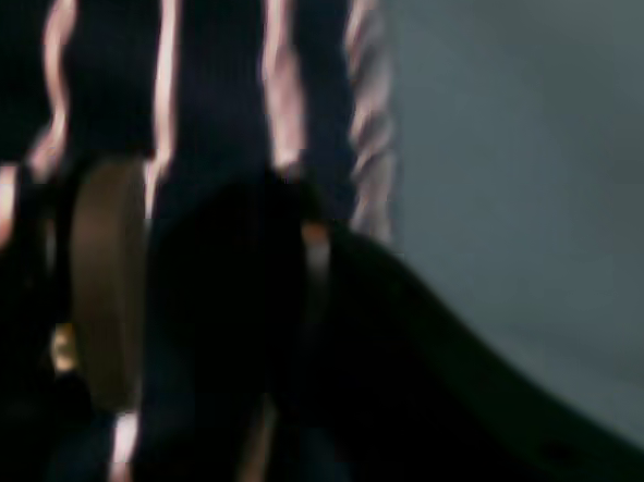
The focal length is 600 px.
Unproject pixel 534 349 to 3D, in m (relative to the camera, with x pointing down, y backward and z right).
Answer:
(0.029, -0.174, 0.054)

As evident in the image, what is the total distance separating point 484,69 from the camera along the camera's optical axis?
186 mm

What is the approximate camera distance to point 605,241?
0.177 metres

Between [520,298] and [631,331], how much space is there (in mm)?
27

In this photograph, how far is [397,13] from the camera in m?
0.189

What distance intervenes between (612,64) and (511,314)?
0.076m

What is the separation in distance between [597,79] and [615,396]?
86 millimetres

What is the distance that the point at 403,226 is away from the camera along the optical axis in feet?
0.593

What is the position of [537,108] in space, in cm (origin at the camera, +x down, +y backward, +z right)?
(-3.8, -18.4, 5.9)

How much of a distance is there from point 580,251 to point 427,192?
0.042 meters

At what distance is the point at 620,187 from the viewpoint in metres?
0.179

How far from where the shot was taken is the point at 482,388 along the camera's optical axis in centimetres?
6.7

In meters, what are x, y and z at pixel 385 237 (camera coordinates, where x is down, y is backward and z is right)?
(-0.001, -0.181, 0.017)

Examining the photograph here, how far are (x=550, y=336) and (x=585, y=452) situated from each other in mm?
119

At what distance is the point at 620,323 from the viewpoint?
174 millimetres

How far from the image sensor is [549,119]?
18.3cm

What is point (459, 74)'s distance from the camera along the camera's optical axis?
0.186m
